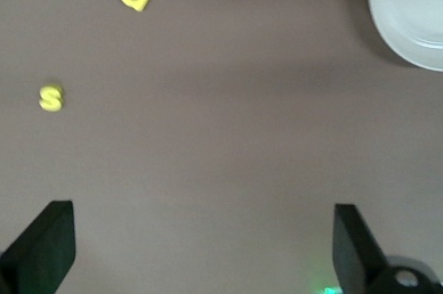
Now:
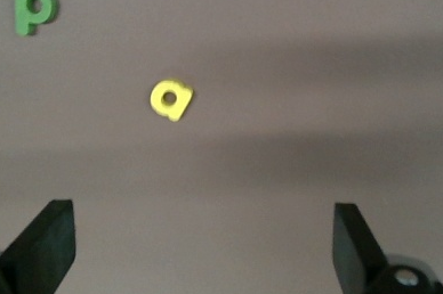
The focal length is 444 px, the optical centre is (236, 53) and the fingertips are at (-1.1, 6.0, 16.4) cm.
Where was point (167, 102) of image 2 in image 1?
out of view
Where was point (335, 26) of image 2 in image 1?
out of view
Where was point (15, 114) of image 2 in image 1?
[16, 5]
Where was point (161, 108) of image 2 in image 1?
[128, 1]
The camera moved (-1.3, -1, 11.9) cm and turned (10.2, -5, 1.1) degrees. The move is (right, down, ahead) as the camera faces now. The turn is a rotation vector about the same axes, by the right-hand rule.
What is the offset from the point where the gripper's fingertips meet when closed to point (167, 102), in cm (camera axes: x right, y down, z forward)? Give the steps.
Match in image 1: out of view, so can't triangulate
Estimated depth ≈ 30.8 cm
Right of the camera = (x - centre x) * depth / focal length = (167 - 236) * 30.8 / 444 = -4.8 cm
Down from the camera = (y - centre y) * depth / focal length = (102 - 53) * 30.8 / 444 = 3.4 cm
From the fingertips = (right, down, depth) - fingertips = (-4.8, 3.4, 30.8) - (-1.1, 6.0, 16.4) = (-3.7, -2.6, 14.4) cm
Would closing now pinch that exact spot? no
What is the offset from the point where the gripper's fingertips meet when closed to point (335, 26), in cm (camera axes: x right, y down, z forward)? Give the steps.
Match in image 1: out of view, so can't triangulate
Estimated depth ≈ 29.8 cm
Right of the camera = (x - centre x) * depth / focal length = (335 - 236) * 29.8 / 444 = 6.6 cm
Down from the camera = (y - centre y) * depth / focal length = (26 - 53) * 29.8 / 444 = -1.8 cm
From the fingertips = (right, down, depth) - fingertips = (6.6, -1.8, 29.8) - (-1.1, 6.0, 16.4) = (7.7, -7.8, 13.4) cm
Would closing now pinch that exact spot? no
